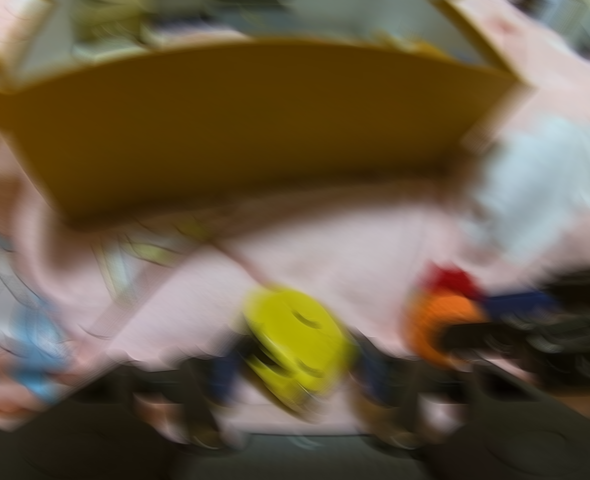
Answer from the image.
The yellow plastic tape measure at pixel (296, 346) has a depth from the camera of 13.2 cm.
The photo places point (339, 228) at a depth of 20.2 cm.
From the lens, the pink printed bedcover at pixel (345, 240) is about 19.9 cm away.
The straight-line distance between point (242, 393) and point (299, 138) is 13.4 cm.
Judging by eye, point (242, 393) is 14.0 cm from the camera.
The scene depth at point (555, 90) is 20.0 cm.
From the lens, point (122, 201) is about 17.0 cm away.
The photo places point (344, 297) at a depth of 18.5 cm.
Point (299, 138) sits 17.5 cm from the camera.
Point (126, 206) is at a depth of 17.5 cm.
